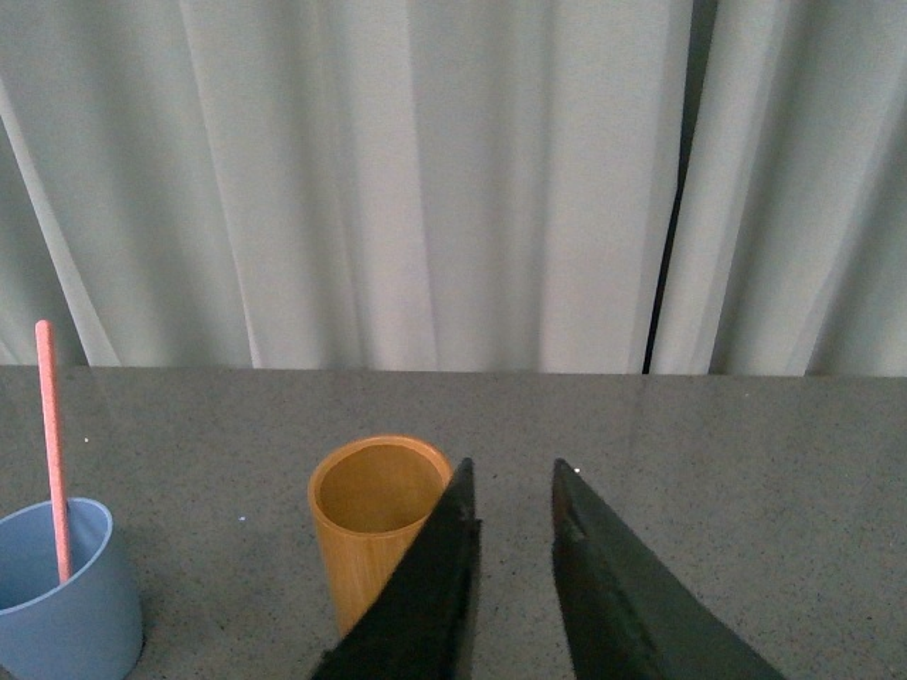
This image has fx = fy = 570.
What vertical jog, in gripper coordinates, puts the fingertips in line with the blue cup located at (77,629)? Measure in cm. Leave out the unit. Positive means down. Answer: 21.6
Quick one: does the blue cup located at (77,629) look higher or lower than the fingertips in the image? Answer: lower
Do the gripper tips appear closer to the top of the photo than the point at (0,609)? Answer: yes
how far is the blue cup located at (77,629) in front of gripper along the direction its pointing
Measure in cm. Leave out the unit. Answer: 11.0
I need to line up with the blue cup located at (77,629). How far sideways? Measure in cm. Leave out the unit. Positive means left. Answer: 21.4
